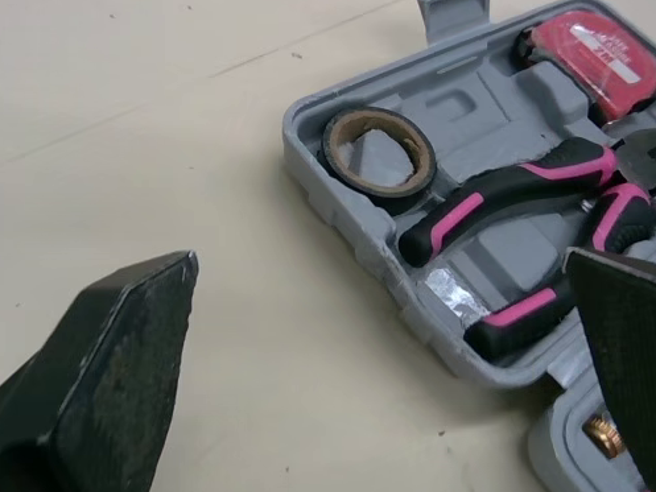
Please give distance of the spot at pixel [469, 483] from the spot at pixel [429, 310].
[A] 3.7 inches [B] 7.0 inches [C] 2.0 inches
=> [C] 2.0 inches
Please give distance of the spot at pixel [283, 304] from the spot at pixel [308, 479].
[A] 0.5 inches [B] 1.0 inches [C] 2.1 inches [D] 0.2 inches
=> [C] 2.1 inches
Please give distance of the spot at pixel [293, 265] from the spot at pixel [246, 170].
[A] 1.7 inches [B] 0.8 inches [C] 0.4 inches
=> [A] 1.7 inches
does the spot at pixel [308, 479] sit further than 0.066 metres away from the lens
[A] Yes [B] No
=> [A] Yes
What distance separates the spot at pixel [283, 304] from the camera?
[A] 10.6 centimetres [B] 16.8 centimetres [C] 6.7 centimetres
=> [B] 16.8 centimetres
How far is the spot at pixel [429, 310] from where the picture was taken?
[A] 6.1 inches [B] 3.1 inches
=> [A] 6.1 inches
